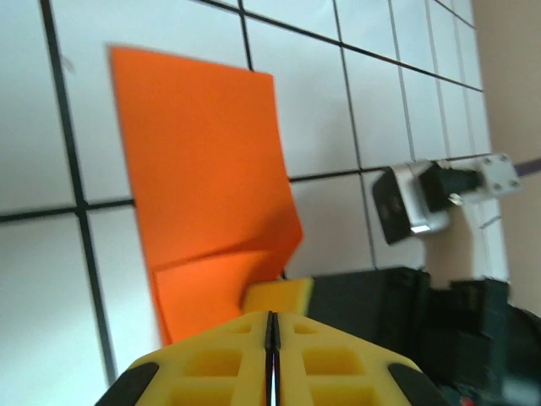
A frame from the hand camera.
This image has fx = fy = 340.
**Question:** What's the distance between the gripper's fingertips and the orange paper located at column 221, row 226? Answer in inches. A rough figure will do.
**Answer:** 3

